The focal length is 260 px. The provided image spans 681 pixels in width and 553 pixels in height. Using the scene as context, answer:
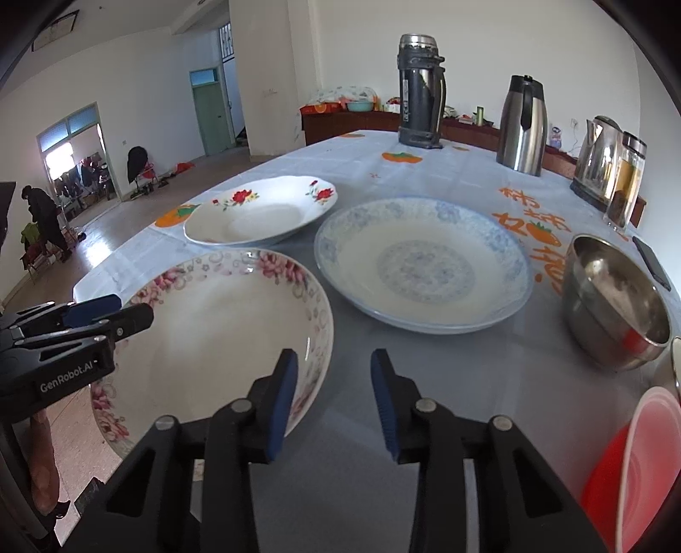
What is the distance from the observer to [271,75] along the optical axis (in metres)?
2.581

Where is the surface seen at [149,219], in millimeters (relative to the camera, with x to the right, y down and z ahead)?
(-2303, -900, 2591)

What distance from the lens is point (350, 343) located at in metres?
0.163

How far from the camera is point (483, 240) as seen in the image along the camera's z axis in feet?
0.701

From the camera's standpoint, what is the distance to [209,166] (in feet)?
13.275

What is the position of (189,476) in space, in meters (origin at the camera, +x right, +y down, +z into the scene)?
(-0.043, 0.056, 0.055)

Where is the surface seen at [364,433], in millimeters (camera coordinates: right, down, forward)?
(16, 73, 120)

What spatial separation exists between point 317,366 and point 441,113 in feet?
2.213

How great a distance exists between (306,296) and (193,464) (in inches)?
4.78

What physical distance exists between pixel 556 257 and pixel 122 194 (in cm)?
574.4

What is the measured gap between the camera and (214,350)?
0.527ft

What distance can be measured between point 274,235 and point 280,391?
6.06 inches

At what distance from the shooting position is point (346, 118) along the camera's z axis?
2163 mm

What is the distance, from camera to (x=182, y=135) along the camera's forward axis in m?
4.111

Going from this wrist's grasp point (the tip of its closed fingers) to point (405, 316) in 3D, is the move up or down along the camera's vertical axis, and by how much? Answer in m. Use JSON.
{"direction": "up", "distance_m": 0.020}

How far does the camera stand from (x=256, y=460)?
0.198ft

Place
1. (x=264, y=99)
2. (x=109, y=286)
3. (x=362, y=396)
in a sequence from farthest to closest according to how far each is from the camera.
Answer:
1. (x=264, y=99)
2. (x=109, y=286)
3. (x=362, y=396)

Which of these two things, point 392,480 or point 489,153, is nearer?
point 392,480

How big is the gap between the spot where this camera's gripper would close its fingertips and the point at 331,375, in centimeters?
2.2

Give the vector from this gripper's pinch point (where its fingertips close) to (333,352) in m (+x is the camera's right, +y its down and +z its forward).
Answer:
(-0.001, 0.001, 0.030)

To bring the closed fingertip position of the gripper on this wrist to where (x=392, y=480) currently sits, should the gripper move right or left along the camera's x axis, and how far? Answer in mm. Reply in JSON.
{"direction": "right", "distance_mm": 27}

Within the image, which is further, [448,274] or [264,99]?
[264,99]

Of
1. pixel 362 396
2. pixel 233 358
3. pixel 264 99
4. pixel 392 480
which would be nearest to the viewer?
pixel 392 480

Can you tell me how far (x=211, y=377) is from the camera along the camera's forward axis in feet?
0.478

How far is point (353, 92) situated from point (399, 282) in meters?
2.891

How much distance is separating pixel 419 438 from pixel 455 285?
0.151 metres

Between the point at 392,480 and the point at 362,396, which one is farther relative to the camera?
the point at 362,396
